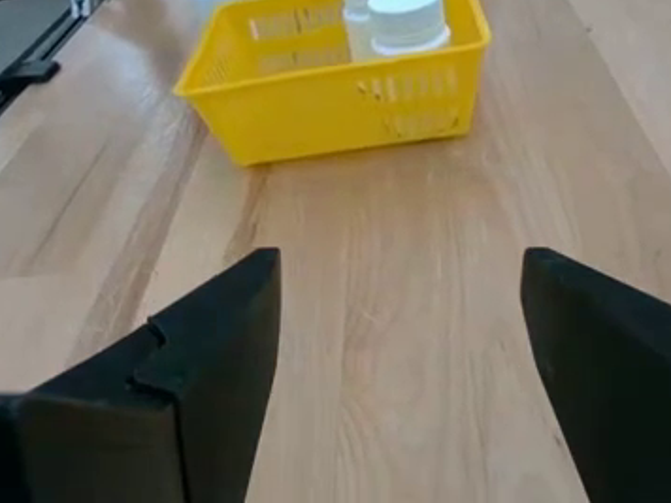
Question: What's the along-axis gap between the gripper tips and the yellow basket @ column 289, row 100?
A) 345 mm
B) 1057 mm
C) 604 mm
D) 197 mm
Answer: D

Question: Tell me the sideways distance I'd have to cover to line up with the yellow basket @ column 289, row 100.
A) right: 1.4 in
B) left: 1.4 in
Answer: B

